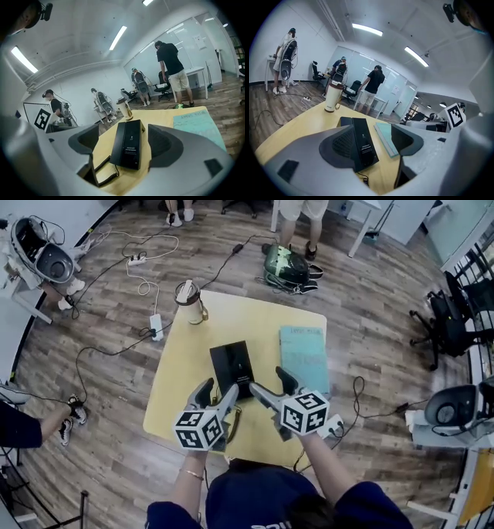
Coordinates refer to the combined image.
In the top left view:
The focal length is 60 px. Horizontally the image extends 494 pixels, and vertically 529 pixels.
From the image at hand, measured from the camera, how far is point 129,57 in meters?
3.053

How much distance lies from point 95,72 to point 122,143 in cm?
345.7

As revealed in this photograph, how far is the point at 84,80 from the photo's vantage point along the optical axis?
2.609m

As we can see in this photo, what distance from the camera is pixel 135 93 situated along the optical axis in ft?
11.302

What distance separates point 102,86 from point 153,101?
2641mm

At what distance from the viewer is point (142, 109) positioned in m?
2.142

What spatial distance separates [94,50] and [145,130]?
126.53 inches

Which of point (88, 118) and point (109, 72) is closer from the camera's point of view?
point (88, 118)

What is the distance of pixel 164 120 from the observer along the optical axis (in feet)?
0.897

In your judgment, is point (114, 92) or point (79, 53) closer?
point (79, 53)

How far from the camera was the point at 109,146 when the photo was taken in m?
0.275

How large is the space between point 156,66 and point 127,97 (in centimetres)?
232.0

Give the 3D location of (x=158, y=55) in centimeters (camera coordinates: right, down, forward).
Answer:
(71.1, -81.0, 87.3)

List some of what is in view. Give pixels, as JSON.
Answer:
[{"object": "coiled cord", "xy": [99, 167]}]

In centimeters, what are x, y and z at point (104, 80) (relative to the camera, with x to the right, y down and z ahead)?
(-101.7, -91.5, 310.3)

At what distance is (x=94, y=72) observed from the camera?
2.877 metres

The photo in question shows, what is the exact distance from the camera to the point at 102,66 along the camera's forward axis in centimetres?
316.3

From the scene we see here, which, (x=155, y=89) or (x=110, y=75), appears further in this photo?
(x=110, y=75)
